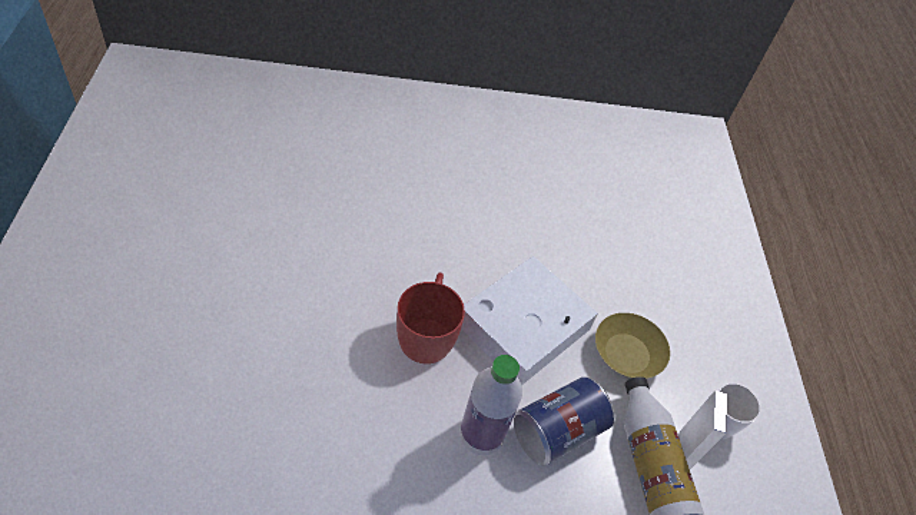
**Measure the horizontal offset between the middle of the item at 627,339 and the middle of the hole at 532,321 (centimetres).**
~15cm.

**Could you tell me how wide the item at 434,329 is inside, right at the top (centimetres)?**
~8cm.

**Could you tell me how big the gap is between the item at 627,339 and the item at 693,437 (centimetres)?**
~7cm.

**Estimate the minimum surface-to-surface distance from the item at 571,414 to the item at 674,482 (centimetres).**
~2cm.

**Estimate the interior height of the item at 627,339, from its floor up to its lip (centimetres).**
~2cm.

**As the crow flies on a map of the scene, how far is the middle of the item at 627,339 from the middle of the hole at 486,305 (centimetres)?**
~21cm.

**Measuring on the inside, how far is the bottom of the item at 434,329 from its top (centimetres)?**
~8cm.

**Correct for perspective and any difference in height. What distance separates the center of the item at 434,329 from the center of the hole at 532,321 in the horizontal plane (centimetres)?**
~14cm.

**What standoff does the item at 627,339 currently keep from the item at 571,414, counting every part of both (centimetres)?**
~5cm.

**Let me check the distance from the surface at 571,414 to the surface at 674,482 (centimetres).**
~14cm.

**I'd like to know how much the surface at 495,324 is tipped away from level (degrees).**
~0 deg.

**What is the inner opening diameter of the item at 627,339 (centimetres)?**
~11cm.

